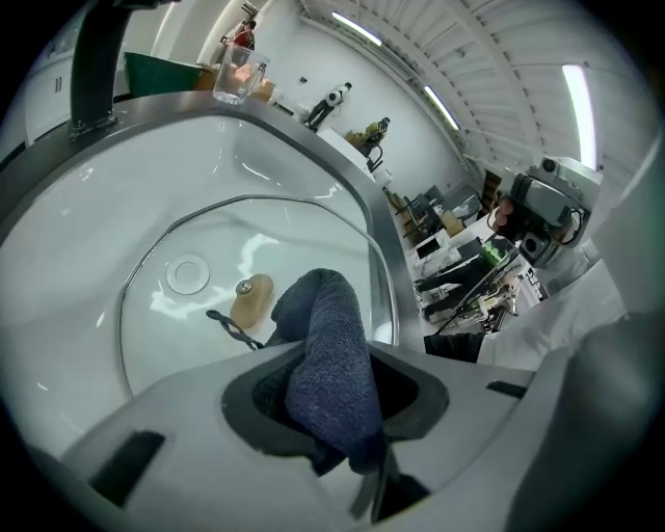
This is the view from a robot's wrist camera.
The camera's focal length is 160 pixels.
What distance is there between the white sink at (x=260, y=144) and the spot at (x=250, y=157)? About 0.027 metres
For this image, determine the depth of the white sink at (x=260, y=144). About 0.214 metres
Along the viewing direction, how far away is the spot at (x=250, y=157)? About 0.219 metres
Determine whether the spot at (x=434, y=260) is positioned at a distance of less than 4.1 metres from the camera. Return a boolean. True
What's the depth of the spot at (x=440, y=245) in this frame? About 2.191 metres
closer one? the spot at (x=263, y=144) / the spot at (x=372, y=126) The spot at (x=263, y=144)
